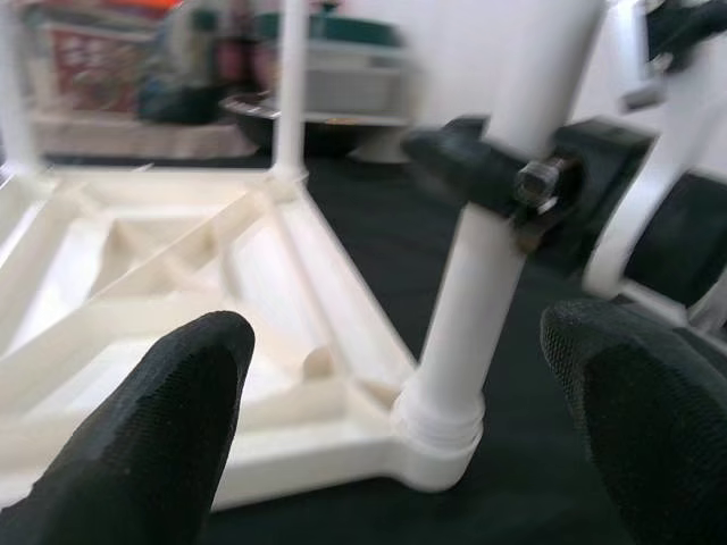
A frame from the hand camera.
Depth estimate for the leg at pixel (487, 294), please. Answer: Roughly 23.4cm.
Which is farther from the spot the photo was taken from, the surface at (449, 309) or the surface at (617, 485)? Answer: The surface at (449, 309).
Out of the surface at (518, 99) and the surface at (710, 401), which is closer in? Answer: The surface at (710, 401).
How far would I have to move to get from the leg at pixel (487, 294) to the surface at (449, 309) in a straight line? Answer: Roughly 2.4cm.
